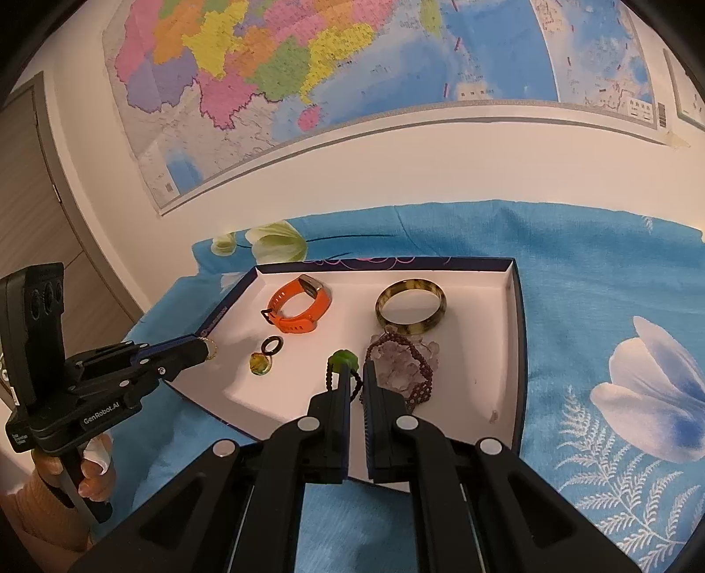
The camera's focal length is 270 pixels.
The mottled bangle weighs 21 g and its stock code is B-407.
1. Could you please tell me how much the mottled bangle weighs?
It weighs 21 g.
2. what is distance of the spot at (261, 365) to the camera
I'd estimate 0.226 m.
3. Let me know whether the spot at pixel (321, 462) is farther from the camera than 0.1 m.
no
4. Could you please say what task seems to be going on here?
Grippers appear to be picking up or sorting jewellery and accessories in a shallow box.
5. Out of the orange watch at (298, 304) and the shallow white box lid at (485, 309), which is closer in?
Should be the shallow white box lid.
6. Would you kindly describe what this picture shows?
Two black grippers, one held by a hand at the left, reach over a shallow white box of jewellery and a smartwatch on a blue floral cloth, with a colourful map on the wall behind.
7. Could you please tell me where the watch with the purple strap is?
The watch's strap is actually orange rather than purple, and it lies near the upper left of the shallow box.
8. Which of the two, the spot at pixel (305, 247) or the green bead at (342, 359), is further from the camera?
That's the spot at pixel (305, 247).
